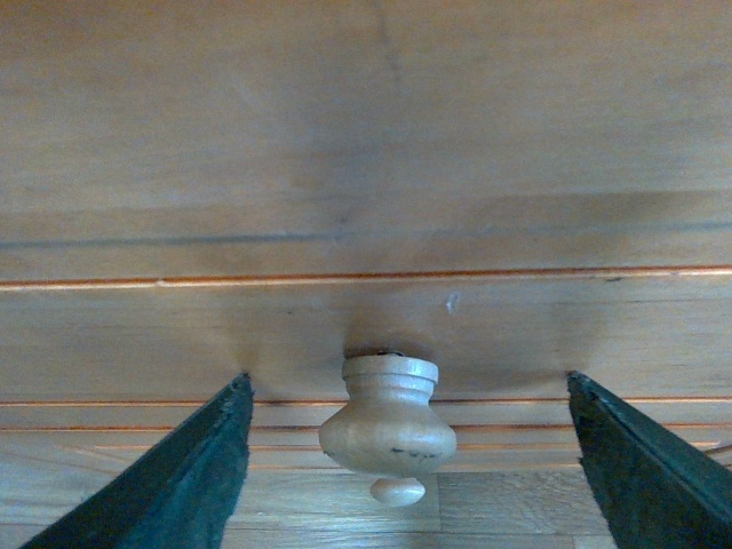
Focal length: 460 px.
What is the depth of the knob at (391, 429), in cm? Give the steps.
Physical size ≈ 2.2 cm
Endpoints: (375, 474), (417, 358)
Apparent size = √((417 − 375)² + (474 − 358)²) = 123 px
Distance from the camera = focal length × physical size / apparent size = 460 × 2.2 / 123 = 8.2 cm
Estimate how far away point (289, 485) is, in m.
0.385
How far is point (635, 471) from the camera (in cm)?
7.5
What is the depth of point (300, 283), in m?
0.065
